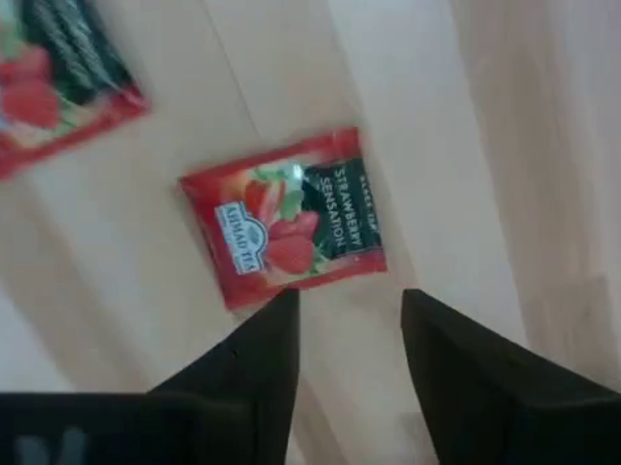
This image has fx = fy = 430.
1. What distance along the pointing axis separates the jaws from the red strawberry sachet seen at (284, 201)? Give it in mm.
The red strawberry sachet seen at (284, 201): 77 millimeters.
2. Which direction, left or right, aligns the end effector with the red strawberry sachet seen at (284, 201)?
left
